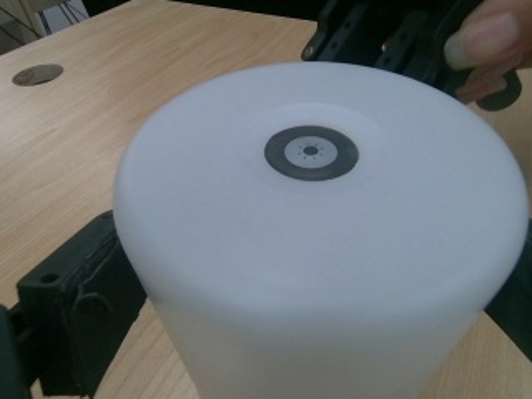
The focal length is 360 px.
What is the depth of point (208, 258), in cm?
5.3
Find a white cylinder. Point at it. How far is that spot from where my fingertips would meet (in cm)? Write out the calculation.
Where the fingertips would meet: at (297, 223), depth: about 11.4 cm
White cylinder: at (321, 203), depth: about 6.0 cm
Ahead = object depth - fingertip depth = 6.0 - 11.4 = -5.4 cm
Right of the fingertips: about 0.0 cm
Down from the fingertips: about -0.7 cm
Total distance = sqrt(ahead^2 + right^2 + down^2) = sqrt((-5.4)^2 + 0.0^2 + (-0.7)^2) = 5.4 cm
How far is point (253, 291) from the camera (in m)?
0.049
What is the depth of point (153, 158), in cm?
6.9
